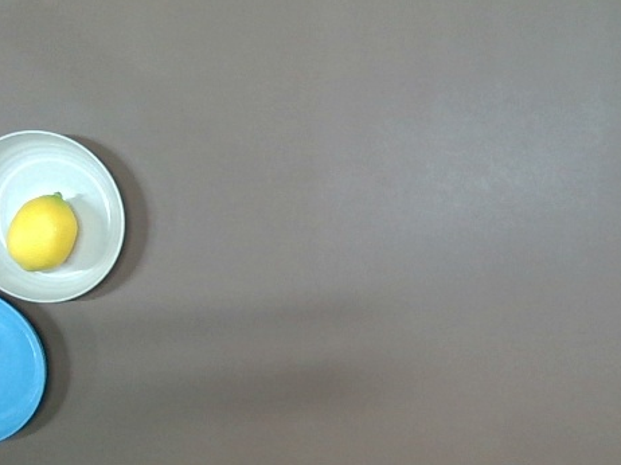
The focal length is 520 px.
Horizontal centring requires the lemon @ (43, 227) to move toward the right.
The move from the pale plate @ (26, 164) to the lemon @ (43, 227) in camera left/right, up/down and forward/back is 4.5 centimeters right, 7.8 centimeters down and 3.6 centimeters back.
